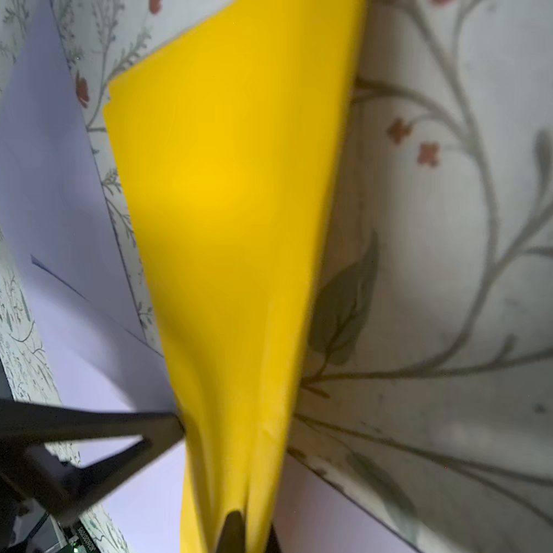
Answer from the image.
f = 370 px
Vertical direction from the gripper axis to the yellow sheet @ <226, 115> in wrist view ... up
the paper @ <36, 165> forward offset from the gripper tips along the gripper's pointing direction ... 15.3cm
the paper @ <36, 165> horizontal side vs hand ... left
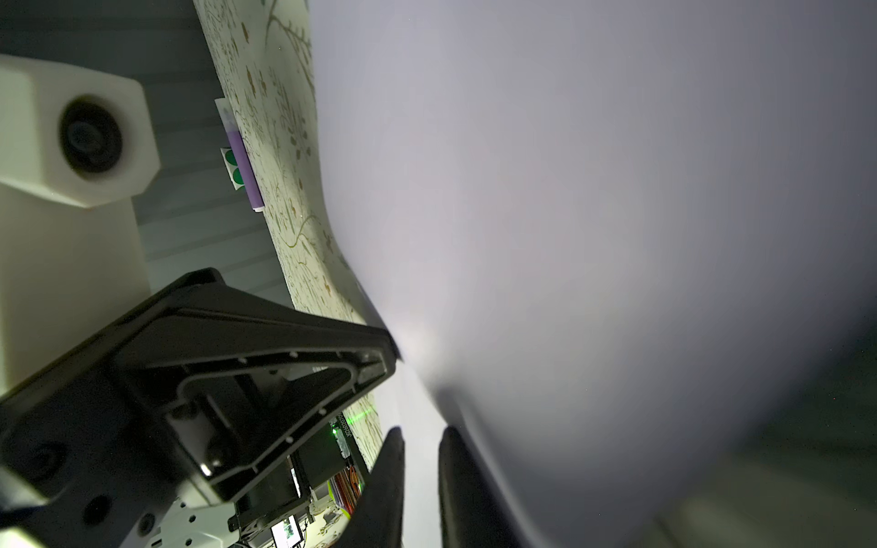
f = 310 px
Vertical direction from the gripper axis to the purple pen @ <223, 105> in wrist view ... up
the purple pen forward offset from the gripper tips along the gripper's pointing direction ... 34.9cm
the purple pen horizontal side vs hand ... left
